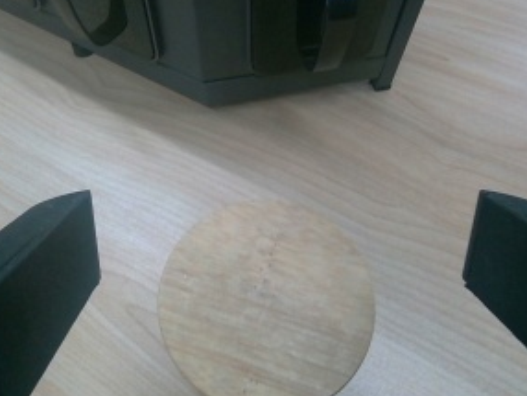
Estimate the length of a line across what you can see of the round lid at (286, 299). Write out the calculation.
Real size ≈ 6.2 cm
Endpoints: (159, 299), (373, 299)
Size in pixels = 373 − 159 = 214 px
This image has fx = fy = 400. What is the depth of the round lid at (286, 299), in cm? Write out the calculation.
Distance from the camera = focal length × real size / size in pixels = 400 × 6.2 / 214 = 11.6 cm
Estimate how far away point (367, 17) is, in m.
0.221
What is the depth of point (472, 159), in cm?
24.6
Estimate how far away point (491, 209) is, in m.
0.086
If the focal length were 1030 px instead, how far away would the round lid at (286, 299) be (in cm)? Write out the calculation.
Distance from the camera = focal length × real size / size in pixels = 1030 × 6.2 / 214 = 29.8 cm
